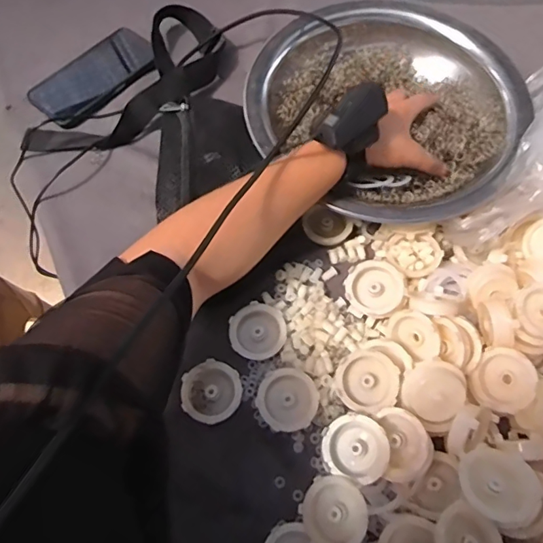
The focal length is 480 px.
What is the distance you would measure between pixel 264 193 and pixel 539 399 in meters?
0.287

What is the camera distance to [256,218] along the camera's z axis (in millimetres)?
401

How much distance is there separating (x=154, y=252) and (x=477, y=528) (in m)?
0.318

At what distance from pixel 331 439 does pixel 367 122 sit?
27.3cm

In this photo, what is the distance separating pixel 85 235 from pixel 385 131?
13.33 inches

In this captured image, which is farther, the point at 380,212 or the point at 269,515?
the point at 380,212

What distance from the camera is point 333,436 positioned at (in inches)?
15.98

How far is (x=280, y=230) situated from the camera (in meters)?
0.427

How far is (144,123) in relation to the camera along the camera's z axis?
1.842 ft

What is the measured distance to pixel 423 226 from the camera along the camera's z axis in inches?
19.54

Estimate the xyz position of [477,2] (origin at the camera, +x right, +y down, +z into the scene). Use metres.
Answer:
(0.301, -0.392, 0.693)

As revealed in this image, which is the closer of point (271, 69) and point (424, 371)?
point (424, 371)

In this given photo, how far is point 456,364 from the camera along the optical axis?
1.352 ft

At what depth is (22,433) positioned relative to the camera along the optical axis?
8.27 inches

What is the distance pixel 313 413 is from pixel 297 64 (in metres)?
0.395

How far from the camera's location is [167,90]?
56.3 centimetres

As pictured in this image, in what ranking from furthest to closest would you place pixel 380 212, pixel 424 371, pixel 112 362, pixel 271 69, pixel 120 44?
pixel 120 44 > pixel 271 69 > pixel 380 212 > pixel 424 371 > pixel 112 362

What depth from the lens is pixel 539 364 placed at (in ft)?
1.498

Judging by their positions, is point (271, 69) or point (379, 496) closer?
point (379, 496)

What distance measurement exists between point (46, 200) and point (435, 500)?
493 mm

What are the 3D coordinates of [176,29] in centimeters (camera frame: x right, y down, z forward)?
(-12.9, -33.0, 64.8)

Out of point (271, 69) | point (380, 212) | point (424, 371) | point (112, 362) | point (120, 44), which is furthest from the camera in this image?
point (120, 44)

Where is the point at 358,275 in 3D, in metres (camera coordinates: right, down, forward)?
(0.087, 0.004, 0.472)
